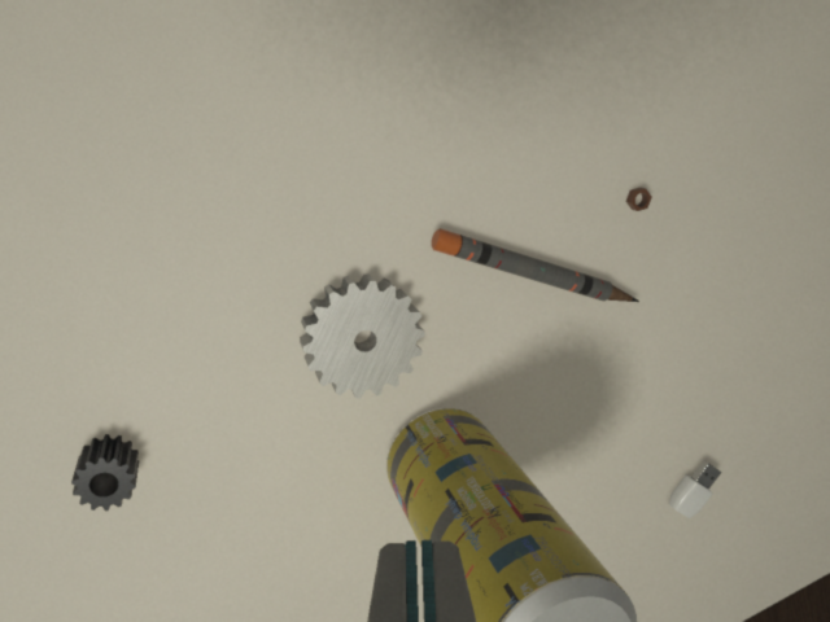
How far is the fingertip position from the can?
1: 23.4cm
2: 13.7cm
3: 40.0cm
4: 68.5cm
2: 13.7cm
how far sideways is the gear seen at [105, 460] from the tool tip
1: right by 11.9cm
2: left by 11.9cm
2: left by 11.9cm
How deep is the nut relative to the fingertips, in the gripper's pointing direction?
1: 23.2cm
2: 37.0cm
1: 23.2cm
How far does the arm still need to advance before the fingertips are even with the surface at [44, 369]?
1: 15.7cm
2: 7.3cm
1: 15.7cm
Tell me whether the jaws would still fall short of the gear seen at [354, 318] once pushed 9cm along their axis.
1: No
2: Yes
2: Yes
is the gear seen at [354, 318] more right than the gripper fingers
1: No
2: Yes
1: No
sideways offset the USB stick vs gripper
1: right by 15.5cm
2: left by 15.5cm
1: right by 15.5cm
